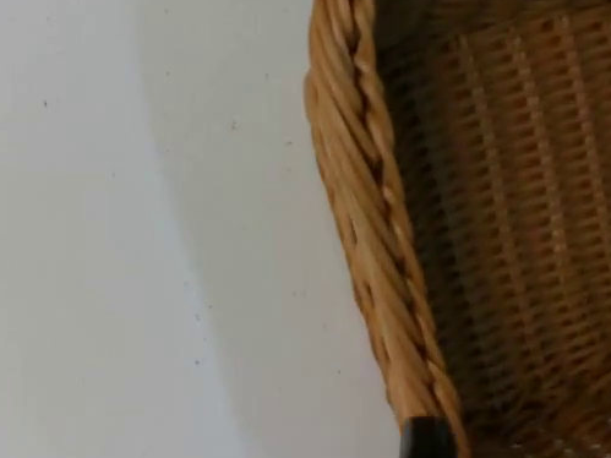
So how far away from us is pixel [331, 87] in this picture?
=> Around 17.3 centimetres.
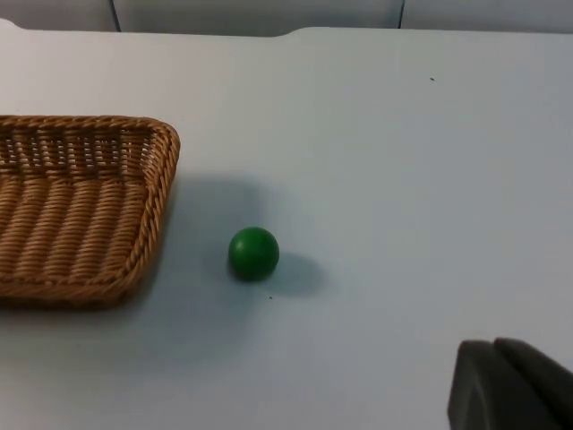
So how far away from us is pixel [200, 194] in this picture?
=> Around 54.3 centimetres.
